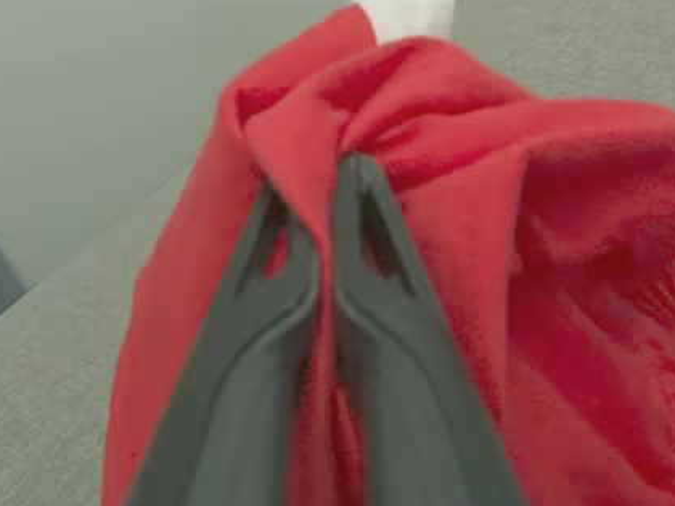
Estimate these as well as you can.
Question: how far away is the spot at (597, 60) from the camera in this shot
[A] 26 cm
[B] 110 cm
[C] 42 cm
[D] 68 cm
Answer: [C] 42 cm

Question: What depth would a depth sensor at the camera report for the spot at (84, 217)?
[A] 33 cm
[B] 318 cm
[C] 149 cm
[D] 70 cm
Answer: [D] 70 cm

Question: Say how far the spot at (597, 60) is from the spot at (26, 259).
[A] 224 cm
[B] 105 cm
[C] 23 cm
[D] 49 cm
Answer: [D] 49 cm

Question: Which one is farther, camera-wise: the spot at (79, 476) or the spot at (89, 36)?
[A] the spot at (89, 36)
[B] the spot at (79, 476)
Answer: [A] the spot at (89, 36)

